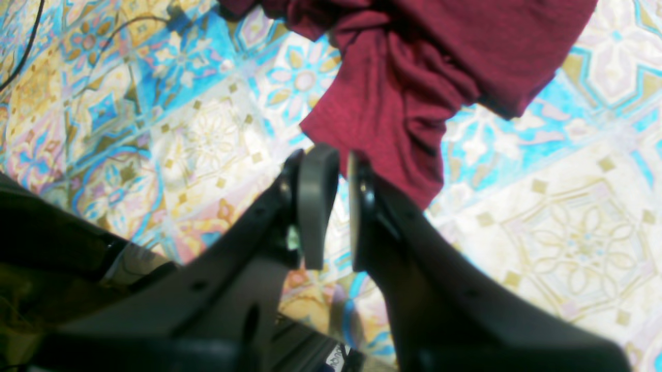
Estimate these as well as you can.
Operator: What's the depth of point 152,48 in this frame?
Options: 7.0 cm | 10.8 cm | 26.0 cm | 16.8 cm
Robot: 26.0 cm
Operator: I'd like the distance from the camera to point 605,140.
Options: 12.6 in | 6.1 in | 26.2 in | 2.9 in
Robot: 6.1 in
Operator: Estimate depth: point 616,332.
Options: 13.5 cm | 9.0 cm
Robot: 13.5 cm
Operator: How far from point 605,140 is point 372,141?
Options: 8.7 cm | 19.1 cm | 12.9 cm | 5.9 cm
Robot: 12.9 cm
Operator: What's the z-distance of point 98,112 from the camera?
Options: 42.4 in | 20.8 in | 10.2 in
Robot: 10.2 in
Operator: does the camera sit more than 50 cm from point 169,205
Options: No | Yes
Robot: No
